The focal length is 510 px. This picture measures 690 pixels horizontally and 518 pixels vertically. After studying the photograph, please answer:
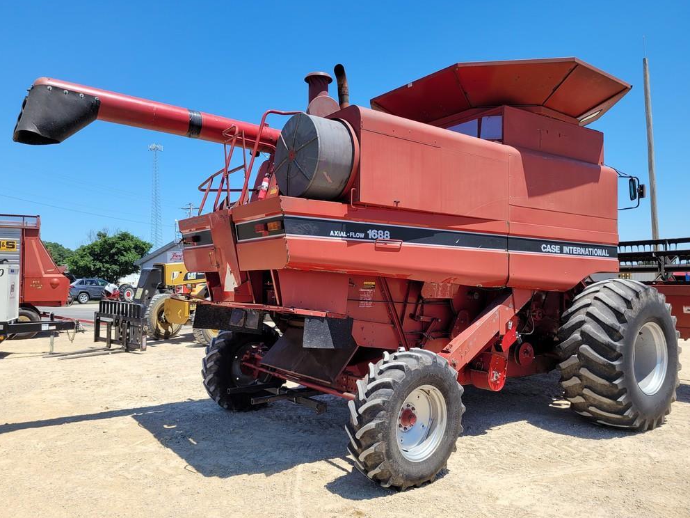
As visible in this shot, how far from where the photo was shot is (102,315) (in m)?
11.8

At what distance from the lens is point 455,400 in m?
4.47

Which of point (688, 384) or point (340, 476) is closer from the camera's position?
point (340, 476)

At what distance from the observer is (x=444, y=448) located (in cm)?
435

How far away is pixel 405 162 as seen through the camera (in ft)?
15.3

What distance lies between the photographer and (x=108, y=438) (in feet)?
17.7

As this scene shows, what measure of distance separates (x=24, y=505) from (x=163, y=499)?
38.8 inches

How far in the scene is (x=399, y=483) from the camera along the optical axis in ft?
13.1

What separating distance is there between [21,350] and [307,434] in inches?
393

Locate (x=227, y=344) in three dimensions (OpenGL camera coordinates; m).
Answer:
(-1.46, -1.07, -6.41)

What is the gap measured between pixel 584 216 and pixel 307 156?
384 centimetres

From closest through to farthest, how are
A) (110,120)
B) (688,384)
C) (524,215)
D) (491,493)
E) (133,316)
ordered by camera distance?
(491,493) < (110,120) < (524,215) < (688,384) < (133,316)

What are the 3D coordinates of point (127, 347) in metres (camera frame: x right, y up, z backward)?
(-4.86, -1.98, -11.47)

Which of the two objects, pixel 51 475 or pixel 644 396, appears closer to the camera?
pixel 51 475

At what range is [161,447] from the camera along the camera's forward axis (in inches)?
202

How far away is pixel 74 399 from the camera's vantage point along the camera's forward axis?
282 inches

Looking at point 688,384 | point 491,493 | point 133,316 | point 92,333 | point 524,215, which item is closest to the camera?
point 491,493

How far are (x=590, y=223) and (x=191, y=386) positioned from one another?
20.4 ft

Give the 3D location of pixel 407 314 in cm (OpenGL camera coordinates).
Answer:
(66, -58, -545)

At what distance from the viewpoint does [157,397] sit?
7.36 m

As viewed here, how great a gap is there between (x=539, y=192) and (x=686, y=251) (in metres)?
4.68

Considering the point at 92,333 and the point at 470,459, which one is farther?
the point at 92,333

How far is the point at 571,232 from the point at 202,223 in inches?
167
